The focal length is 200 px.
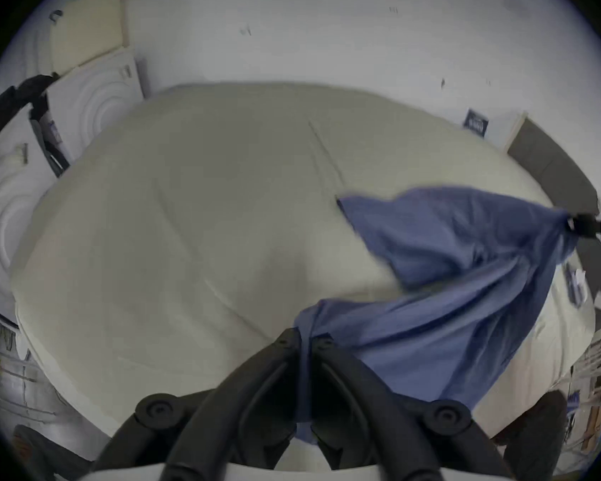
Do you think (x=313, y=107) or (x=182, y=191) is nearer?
(x=182, y=191)

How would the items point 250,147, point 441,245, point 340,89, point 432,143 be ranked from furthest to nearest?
point 340,89
point 432,143
point 250,147
point 441,245

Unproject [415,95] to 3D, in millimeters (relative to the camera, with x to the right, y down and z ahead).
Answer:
(573, -741, 737)

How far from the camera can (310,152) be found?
334 mm

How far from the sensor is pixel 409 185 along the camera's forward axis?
313mm

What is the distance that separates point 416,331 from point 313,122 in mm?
450

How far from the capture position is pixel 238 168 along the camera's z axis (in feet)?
0.972

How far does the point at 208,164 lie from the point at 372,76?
3.011ft

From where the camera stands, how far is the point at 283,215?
0.248 metres

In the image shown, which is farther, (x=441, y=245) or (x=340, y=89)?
(x=340, y=89)

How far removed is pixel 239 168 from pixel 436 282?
31.7cm

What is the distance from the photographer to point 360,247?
9.07 inches

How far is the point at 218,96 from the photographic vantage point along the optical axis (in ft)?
1.812

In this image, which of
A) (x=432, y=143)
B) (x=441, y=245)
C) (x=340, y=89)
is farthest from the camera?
(x=340, y=89)

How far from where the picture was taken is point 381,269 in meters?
0.216

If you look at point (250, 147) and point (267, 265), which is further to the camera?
point (250, 147)

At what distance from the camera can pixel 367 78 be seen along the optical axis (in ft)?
2.384

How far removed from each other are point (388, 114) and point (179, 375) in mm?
812

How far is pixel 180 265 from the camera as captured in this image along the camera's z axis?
20.2 cm

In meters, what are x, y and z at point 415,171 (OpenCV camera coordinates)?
(0.227, -0.139, 0.344)

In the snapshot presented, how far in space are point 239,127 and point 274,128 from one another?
0.254ft

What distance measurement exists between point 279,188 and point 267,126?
0.693 feet

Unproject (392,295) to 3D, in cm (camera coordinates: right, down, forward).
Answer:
(10.0, 5.9, 20.0)
